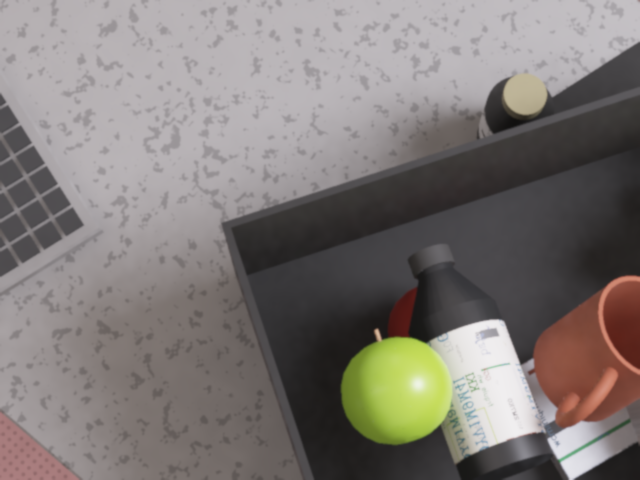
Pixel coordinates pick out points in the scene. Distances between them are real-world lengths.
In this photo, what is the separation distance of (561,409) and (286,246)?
9.34 inches

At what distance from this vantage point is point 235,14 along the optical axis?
1323mm

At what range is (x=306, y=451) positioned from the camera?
4.089ft

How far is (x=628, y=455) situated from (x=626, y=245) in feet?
0.515

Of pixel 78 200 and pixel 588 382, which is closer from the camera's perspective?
pixel 588 382

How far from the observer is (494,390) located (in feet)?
3.645

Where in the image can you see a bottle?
(478, 371)

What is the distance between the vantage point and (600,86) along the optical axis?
4.290 ft

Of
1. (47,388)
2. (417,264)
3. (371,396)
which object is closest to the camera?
(371,396)

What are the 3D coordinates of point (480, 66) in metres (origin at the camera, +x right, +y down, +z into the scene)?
(0.124, -0.134, 1.313)

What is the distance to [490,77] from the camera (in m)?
1.311

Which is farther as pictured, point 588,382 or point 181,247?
point 181,247

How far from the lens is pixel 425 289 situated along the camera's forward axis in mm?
1149

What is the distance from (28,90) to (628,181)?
0.464 metres

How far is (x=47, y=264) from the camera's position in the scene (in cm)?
127.2

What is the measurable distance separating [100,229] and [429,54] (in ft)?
0.939

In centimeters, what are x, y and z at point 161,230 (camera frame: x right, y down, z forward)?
(-12.0, -0.7, 128.7)

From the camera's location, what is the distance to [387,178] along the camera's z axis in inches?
44.20
